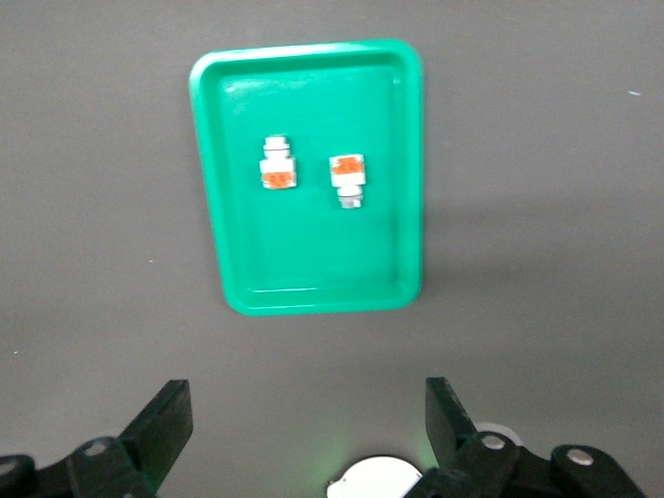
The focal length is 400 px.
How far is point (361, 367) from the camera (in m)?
0.614
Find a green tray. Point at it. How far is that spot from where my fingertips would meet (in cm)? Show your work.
Where the fingertips would meet: pixel (309, 405), depth ≈ 16.4 cm
Green tray: pixel (296, 253), depth ≈ 55.3 cm
Ahead = object depth - fingertip depth = 55.3 - 16.4 = 38.9 cm
Right of the fingertips ≈ -4.3 cm
Down from the fingertips ≈ -6.2 cm
Total distance = √(ahead² + right² + down²) = √(38.9² + (-4.3)² + (-6.2)²) = 39.6 cm
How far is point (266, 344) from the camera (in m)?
0.602
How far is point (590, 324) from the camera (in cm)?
58.5
